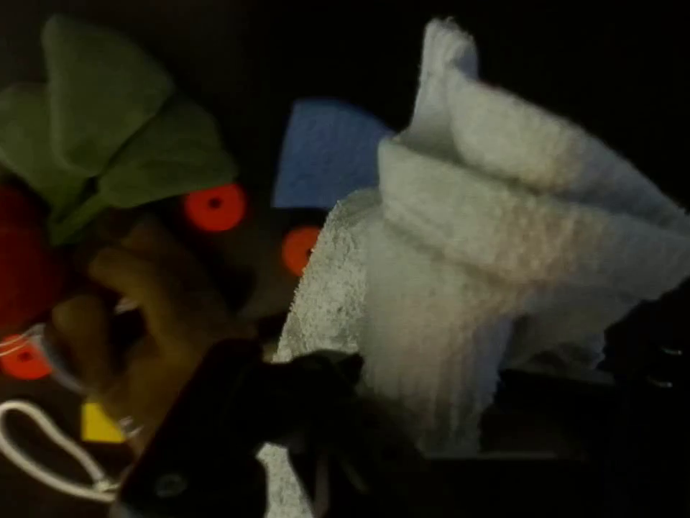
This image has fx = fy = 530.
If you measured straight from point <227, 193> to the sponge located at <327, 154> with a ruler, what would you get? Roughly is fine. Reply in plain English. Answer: 3 inches or so.
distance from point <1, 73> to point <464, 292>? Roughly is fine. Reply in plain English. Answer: About 12 inches.
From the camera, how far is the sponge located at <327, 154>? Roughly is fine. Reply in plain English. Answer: Its depth is about 13 inches.
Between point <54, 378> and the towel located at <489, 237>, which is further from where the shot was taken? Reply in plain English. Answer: Point <54, 378> is more distant.
